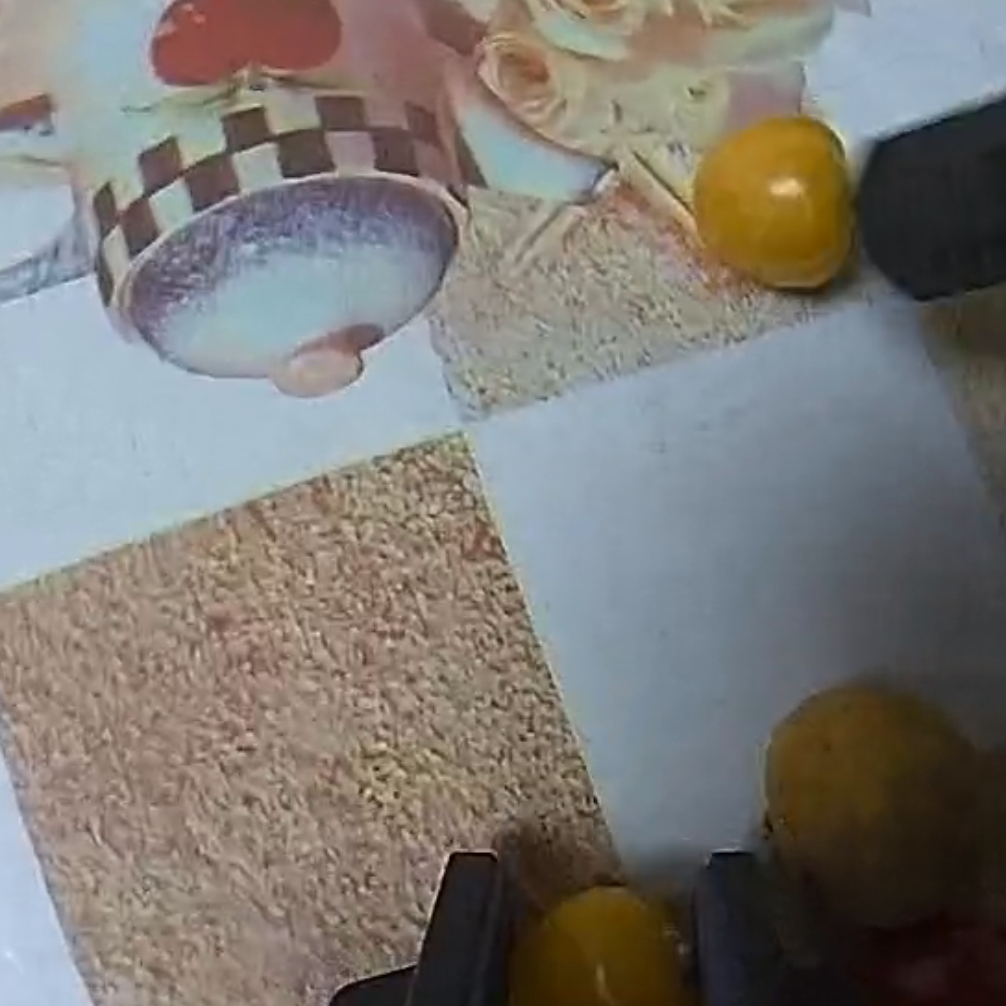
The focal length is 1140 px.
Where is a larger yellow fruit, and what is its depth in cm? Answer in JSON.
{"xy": [864, 799], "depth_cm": 11.9}
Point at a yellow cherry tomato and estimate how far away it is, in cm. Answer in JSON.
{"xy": [603, 981], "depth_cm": 11.0}
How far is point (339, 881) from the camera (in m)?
0.127
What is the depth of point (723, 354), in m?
0.147
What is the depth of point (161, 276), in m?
0.132
